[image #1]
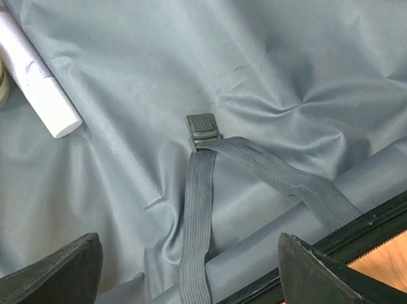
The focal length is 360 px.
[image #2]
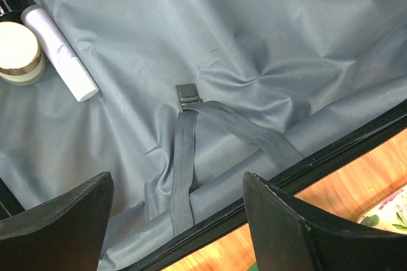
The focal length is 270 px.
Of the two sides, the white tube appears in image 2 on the left.
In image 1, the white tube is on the left.
